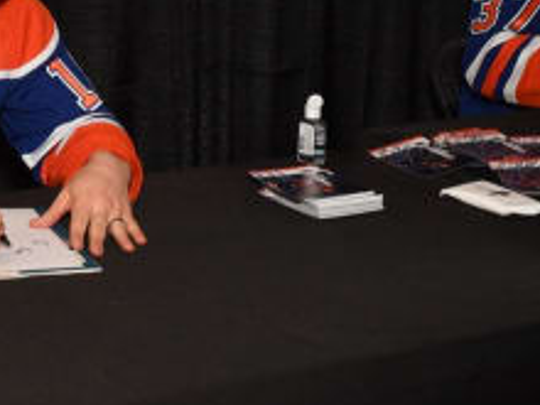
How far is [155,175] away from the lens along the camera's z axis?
2238 mm

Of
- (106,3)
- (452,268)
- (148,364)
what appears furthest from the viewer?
(106,3)

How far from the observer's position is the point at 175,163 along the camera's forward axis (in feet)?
11.9

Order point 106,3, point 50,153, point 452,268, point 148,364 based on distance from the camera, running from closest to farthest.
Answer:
point 148,364
point 452,268
point 50,153
point 106,3

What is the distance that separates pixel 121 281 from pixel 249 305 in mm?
190

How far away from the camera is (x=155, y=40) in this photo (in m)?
3.48

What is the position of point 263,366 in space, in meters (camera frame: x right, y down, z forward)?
(-0.01, 0.18, 1.50)

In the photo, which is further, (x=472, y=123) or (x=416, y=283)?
(x=472, y=123)

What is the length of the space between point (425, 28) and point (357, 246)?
2.15 metres

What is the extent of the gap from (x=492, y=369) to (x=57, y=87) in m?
1.13

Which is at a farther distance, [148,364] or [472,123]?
[472,123]

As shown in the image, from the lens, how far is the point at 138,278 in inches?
69.7

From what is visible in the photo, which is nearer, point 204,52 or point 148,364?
point 148,364

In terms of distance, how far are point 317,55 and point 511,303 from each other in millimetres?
2161

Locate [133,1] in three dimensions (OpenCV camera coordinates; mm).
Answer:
(-350, -519, 3438)

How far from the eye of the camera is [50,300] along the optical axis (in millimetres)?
1689

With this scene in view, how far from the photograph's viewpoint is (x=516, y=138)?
2463 mm

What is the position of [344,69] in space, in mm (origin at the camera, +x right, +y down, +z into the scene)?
(219, -387, 3864)

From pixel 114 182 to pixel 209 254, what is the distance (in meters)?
0.22

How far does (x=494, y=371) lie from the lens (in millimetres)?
1620

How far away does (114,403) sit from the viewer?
1.41 m

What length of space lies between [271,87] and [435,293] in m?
2.01

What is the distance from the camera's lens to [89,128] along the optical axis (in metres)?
2.35
